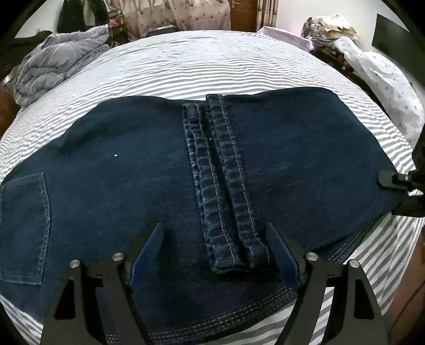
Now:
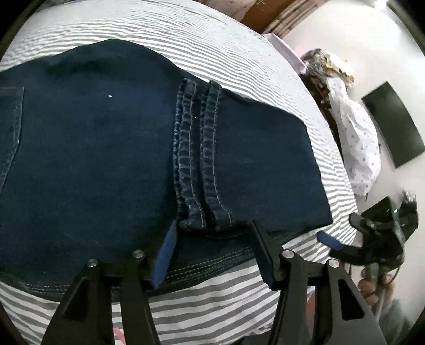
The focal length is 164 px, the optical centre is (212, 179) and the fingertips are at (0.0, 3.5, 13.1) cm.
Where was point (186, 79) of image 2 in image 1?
[184, 105]
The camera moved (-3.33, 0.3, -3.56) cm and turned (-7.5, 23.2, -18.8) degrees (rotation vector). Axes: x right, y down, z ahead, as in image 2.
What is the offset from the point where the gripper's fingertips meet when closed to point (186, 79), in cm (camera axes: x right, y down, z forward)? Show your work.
Same point in image 1: (184, 105)
Lens distortion: noticeable, but triangulation still works here
Corrected for the turn = (184, 105) rotated by (7.5, -23.2, 18.8) degrees = (140, 46)
Disparity in x = 140 − 186 = -46 px
Pixels from centre = 140 − 212 = -72 px
Depth = (focal length × move right − pixels from centre × move ahead) ÷ disparity = (164 × (-3.33) − (-72) × (-3.56)) ÷ (-46) = (-546.12 − 256.32) ÷ (-46) = -802.44 ÷ (-46) = 17.4 cm
Right of the camera ≈ -3.3 cm
Down from the camera ≈ -12.4 cm
From the fingertips = (right, down, depth) − fingertips = (-3.3, -12.4, 17.4) − (0.0, 3.5, 13.1) = (-3.3, -15.9, 4.3) cm
Between the fingers? no
